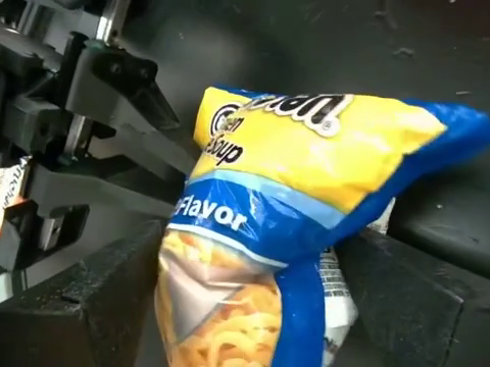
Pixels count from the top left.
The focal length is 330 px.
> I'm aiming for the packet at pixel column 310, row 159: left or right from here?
right
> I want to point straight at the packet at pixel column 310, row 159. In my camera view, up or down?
up
